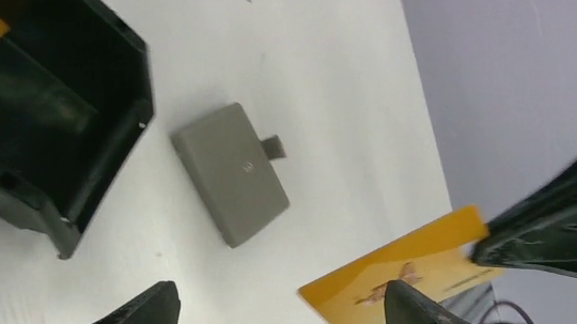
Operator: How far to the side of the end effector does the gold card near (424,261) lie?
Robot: 64 mm to the right
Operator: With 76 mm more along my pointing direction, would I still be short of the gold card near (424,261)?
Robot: No
